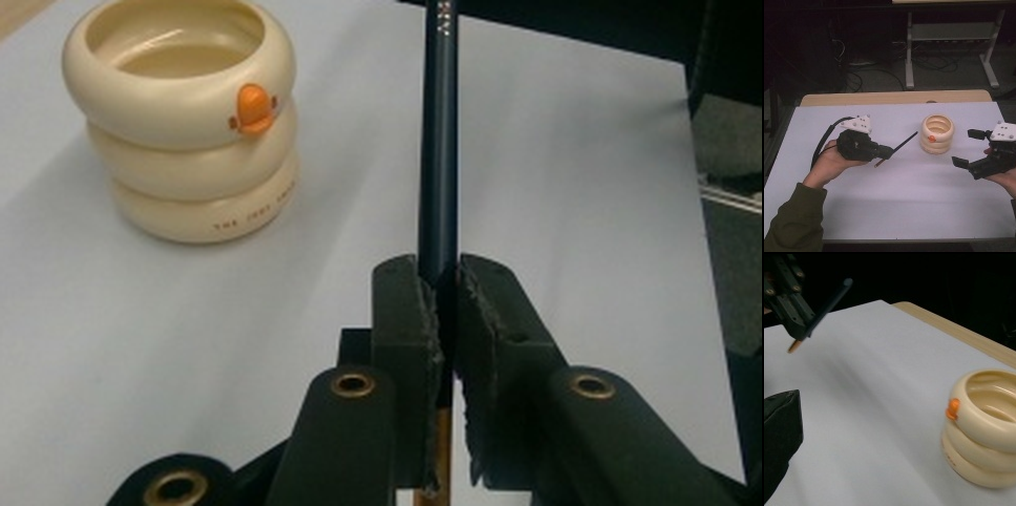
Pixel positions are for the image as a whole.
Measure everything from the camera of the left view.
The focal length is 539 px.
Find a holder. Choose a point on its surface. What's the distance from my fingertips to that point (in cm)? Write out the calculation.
Where the fingertips would meet: pixel (436, 302), depth ≈ 11.4 cm
Holder: pixel (191, 119), depth ≈ 22.4 cm
Ahead = object depth - fingertip depth = 22.4 - 11.4 = 11.0 cm
Right of the fingertips ≈ -9.3 cm
Down from the fingertips ≈ -6.9 cm
Straight-line distance = sqrt(ahead^2 + right^2 + down^2) = sqrt(11.0^2 + (-9.3)^2 + (-6.9)^2) = 16.0 cm
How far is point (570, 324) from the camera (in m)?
0.290
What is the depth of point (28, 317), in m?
0.256
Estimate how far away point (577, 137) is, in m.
0.386
